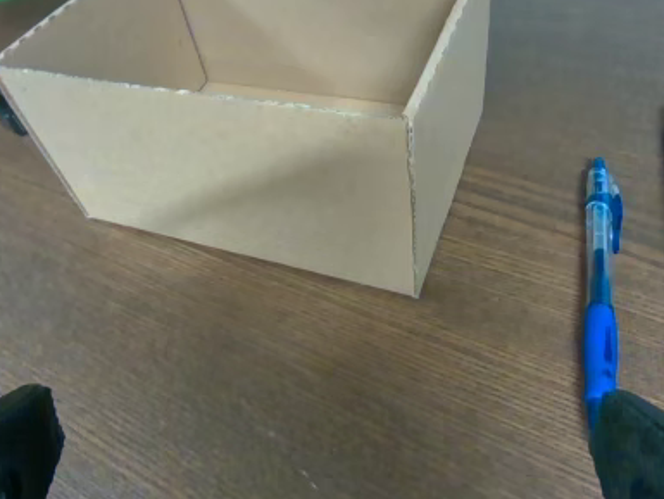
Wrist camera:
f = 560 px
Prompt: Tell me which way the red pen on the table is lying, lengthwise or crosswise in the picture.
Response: The pen is blue, and it lies lengthwise.

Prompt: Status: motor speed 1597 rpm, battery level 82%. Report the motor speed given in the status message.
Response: 1597 rpm

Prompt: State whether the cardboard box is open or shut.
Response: The cardboard box is open at the top.

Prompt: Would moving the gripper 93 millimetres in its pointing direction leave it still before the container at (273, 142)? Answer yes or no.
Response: yes

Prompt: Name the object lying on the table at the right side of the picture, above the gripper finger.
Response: A pen

